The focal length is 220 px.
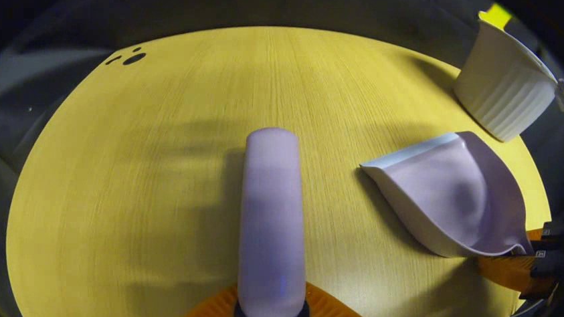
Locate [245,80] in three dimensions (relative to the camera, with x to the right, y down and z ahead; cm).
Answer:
(-4.6, -11.7, 26.0)

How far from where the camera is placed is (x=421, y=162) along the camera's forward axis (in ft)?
0.671

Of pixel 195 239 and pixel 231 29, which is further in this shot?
pixel 231 29

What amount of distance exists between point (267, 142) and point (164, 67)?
0.942 ft

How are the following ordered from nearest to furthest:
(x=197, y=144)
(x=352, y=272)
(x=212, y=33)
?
(x=352, y=272) < (x=197, y=144) < (x=212, y=33)

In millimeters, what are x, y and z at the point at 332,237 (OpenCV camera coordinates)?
(41, 69, 155)

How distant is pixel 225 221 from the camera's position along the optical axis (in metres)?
0.156

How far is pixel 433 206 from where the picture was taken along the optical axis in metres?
0.174

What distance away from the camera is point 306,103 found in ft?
0.781

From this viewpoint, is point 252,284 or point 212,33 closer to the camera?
point 252,284

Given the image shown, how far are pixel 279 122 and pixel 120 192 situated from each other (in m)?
0.181

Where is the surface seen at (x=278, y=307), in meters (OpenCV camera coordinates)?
(0.000, 0.084, 0.083)

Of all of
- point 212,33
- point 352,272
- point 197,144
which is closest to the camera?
point 352,272

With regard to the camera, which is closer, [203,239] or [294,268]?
[294,268]

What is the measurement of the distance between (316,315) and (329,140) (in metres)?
0.173

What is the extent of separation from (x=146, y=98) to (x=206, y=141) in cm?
14.2

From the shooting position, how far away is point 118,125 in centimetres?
21.3

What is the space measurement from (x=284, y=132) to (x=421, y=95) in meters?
0.287

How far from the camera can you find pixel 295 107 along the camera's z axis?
232 mm

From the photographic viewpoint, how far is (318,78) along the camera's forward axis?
273mm

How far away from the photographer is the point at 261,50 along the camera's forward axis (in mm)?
318

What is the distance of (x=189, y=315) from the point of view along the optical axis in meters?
0.073

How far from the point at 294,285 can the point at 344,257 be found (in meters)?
0.070
